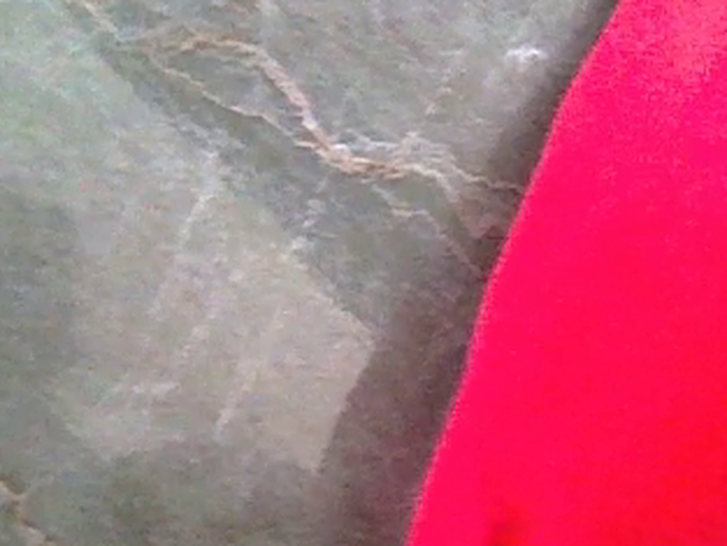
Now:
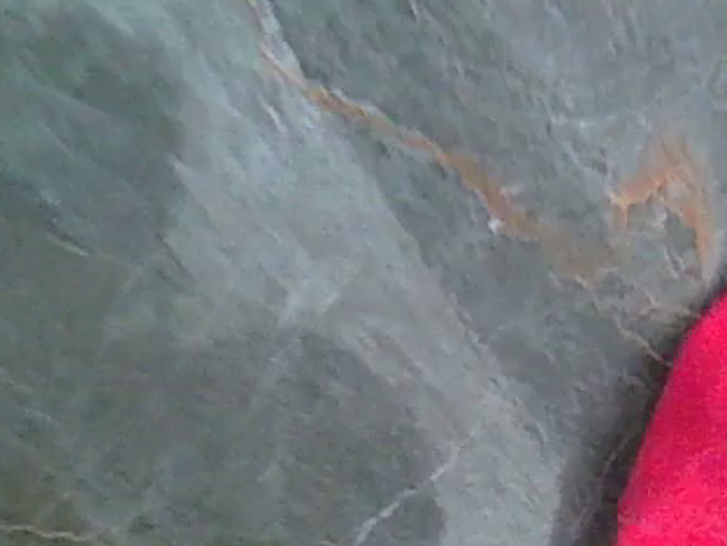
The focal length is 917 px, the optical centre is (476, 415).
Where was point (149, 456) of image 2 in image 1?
out of view
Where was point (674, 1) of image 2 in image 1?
out of view
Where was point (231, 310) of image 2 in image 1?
out of view
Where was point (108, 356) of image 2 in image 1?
out of view
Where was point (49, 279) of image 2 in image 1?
out of view
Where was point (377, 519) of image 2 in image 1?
out of view
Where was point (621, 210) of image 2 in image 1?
out of view
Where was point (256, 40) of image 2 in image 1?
out of view
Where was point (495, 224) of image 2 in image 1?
out of view
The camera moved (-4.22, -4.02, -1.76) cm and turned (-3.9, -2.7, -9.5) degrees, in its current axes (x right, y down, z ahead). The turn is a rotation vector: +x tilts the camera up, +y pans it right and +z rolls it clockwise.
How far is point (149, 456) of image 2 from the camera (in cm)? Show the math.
In image 1: out of view, so can't triangulate
Estimated depth ≈ 9.7 cm
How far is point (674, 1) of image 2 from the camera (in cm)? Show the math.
In image 1: out of view, so can't triangulate
Estimated depth ≈ 11.0 cm
